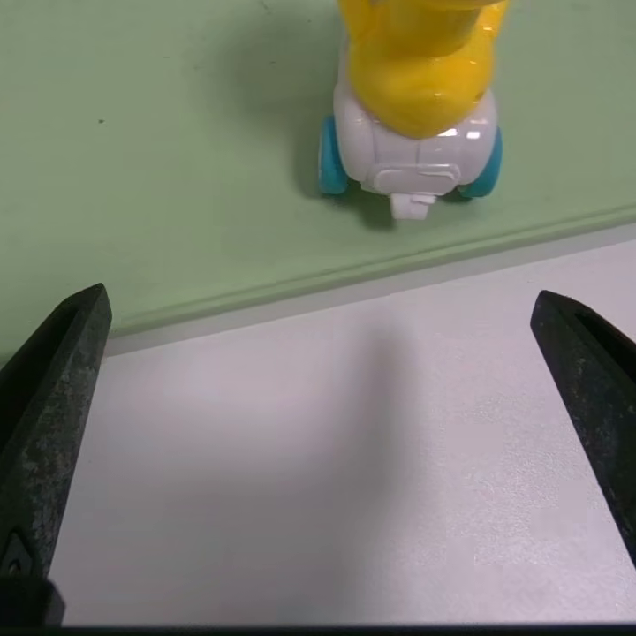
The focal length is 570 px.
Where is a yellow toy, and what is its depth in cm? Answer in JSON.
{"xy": [412, 133], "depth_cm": 16.0}
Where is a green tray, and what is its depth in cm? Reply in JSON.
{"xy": [78, 133], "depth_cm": 20.7}
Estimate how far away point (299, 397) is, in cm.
18.0
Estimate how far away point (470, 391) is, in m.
0.18
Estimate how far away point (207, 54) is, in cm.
21.6
